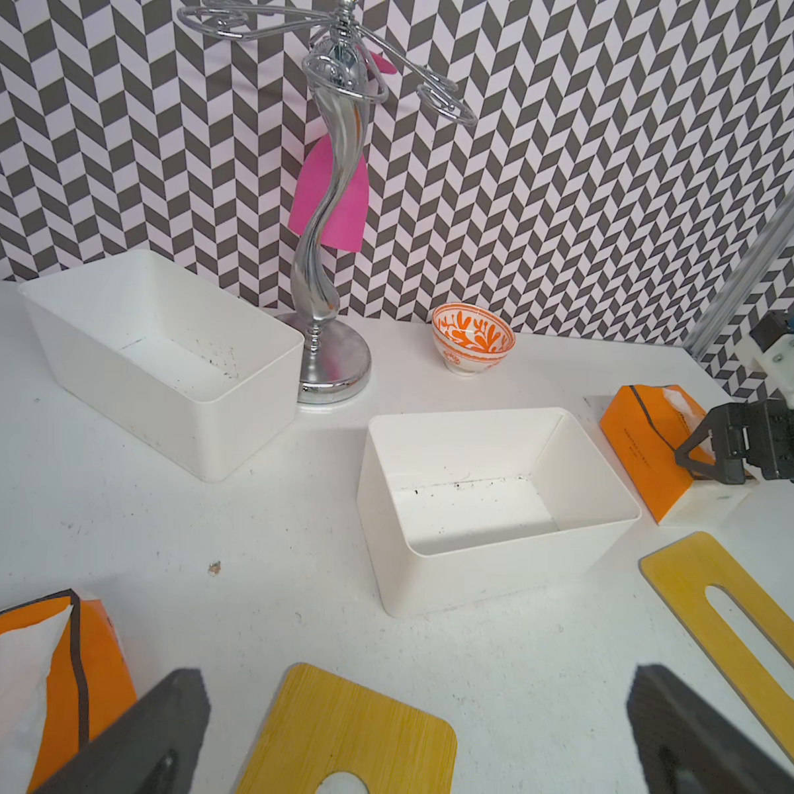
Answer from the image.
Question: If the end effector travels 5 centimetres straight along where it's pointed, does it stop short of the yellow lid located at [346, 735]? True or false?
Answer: true

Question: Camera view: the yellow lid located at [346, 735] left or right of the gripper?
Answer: The yellow lid located at [346, 735]? left.

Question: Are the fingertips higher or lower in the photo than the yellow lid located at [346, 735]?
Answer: In the photo, the fingertips appear higher than the yellow lid located at [346, 735].

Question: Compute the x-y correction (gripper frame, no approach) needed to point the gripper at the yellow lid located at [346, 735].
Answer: It's 3.5 centimetres left and 21.6 centimetres down.

